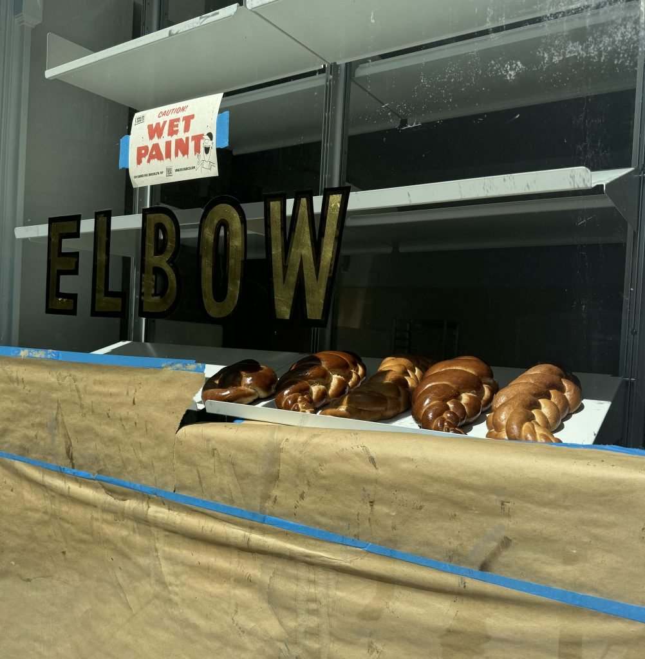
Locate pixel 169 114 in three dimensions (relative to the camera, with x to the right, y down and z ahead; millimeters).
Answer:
(-278, -391, 1048)

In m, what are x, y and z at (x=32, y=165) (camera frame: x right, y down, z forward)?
(-0.65, -0.37, 1.29)

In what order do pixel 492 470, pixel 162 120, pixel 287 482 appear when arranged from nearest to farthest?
pixel 492 470 → pixel 287 482 → pixel 162 120

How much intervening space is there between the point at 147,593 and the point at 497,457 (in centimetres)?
57

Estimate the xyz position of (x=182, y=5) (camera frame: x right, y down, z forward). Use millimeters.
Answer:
(-277, -640, 1139)

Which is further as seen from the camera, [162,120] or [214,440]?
[162,120]

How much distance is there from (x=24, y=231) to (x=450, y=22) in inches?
38.3

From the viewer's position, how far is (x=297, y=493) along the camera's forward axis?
2.27ft

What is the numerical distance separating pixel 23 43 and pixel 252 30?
609mm

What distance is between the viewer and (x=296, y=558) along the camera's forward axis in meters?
0.70

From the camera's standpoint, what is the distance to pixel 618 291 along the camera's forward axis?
0.74m

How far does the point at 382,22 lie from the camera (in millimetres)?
935

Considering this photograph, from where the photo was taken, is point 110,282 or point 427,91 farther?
point 110,282

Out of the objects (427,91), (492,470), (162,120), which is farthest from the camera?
(162,120)

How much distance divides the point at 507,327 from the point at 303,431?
36cm

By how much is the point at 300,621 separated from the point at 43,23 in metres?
1.32

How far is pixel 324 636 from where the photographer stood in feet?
2.22

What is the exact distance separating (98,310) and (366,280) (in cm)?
61

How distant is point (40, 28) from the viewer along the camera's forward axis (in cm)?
128

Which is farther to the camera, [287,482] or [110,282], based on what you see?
[110,282]

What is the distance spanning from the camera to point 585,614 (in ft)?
1.71

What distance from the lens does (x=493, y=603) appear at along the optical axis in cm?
57

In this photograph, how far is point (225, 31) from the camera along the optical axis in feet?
3.42
